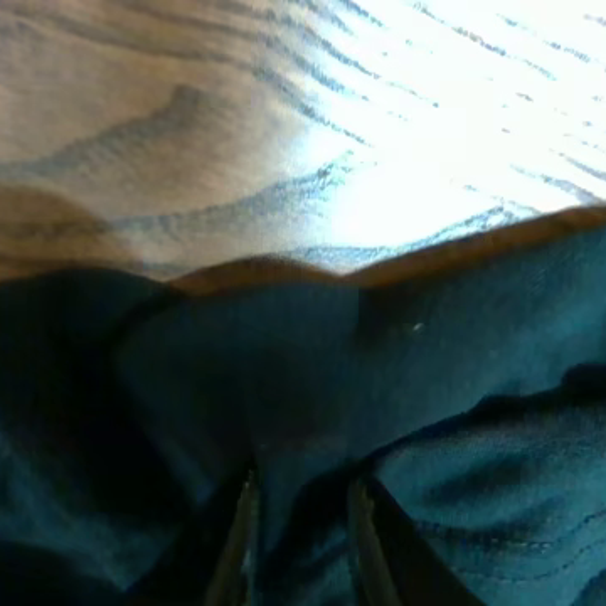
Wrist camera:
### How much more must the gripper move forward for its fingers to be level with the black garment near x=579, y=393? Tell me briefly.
The axial distance from the jaws to the black garment near x=579, y=393 is 2.1 centimetres.

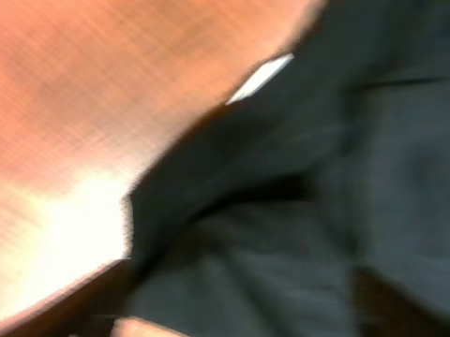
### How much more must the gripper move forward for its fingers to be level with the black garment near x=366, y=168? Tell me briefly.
The axial distance from the jaws to the black garment near x=366, y=168 is 7.2 centimetres.

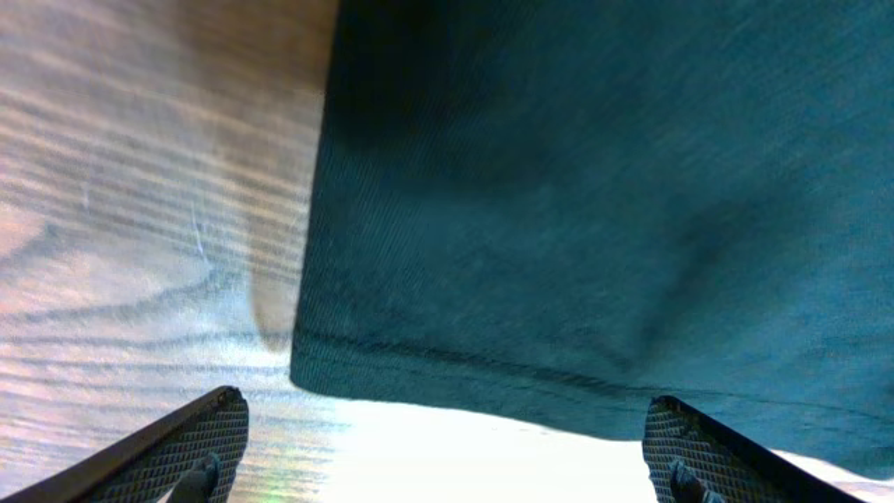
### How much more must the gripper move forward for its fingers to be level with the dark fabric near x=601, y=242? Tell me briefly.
The axial distance from the jaws to the dark fabric near x=601, y=242 is 1.1 centimetres.

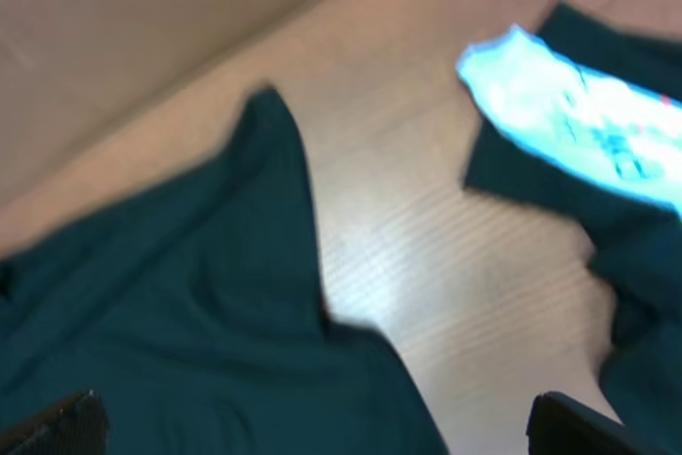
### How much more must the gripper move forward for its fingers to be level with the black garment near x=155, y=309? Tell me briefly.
The axial distance from the jaws to the black garment near x=155, y=309 is 35.2 centimetres.

